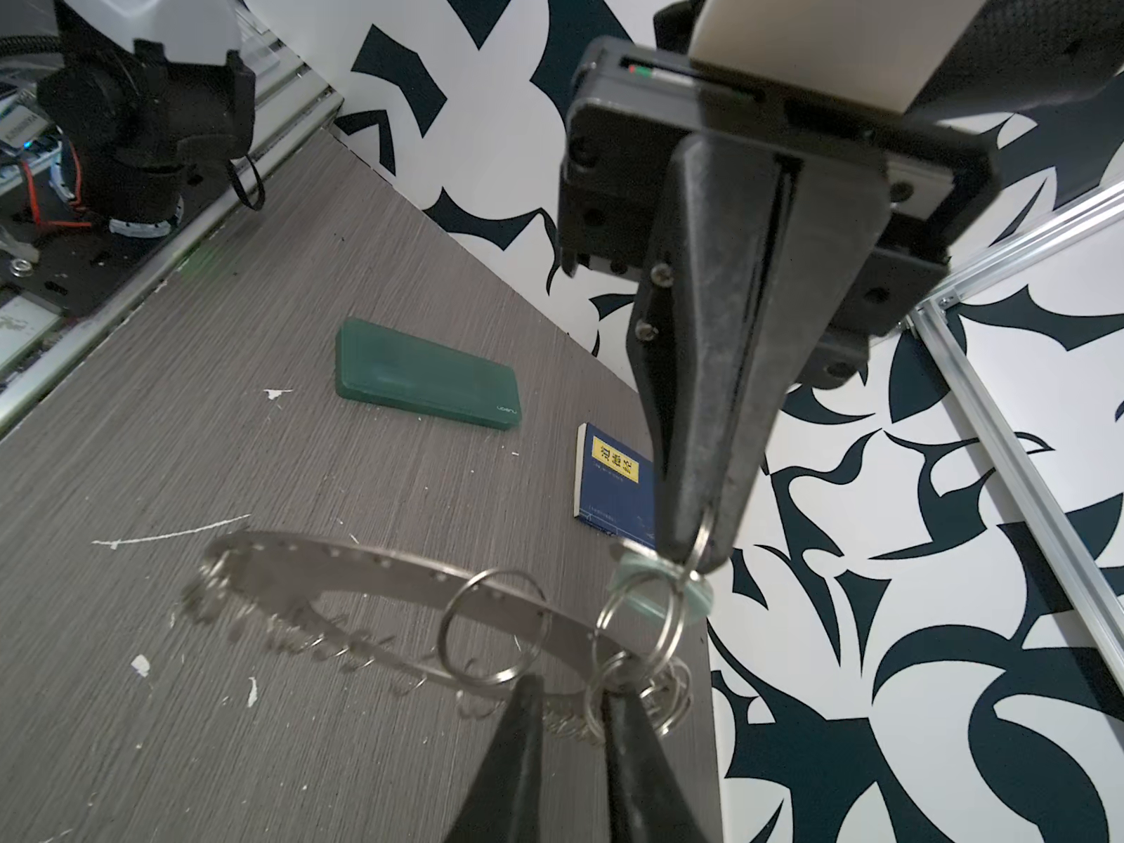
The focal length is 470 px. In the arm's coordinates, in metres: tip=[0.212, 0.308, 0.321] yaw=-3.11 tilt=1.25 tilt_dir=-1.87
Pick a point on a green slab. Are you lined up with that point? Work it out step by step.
Green slab: at (395, 370)
Where the gripper would land if lowered vertically: (195, 773)
Error right in the picture ≈ 0.034 m
Error up in the picture ≈ 0.295 m
Picture right, in the arm's axes = (cos(yaw), sin(yaw)) = (cos(-3.11), sin(-3.11)) = (-1.000, -0.032)
Picture up, in the arm's axes = (-sin(yaw), cos(yaw)) = (0.032, -1.000)
Move = error right × picture right + error up × picture up = 0.034 × (-1.000, -0.032) + 0.295 × (0.032, -1.000) = (-0.025, -0.296) m
New position = tip + move = (0.212, 0.308) + (-0.025, -0.296) = (0.187, 0.012) m
Length of the move = √((-0.025)² + (-0.296)²) = 0.297 m
Lined up (within 0.02 m)? 0.297 ≥ 0.02, so no
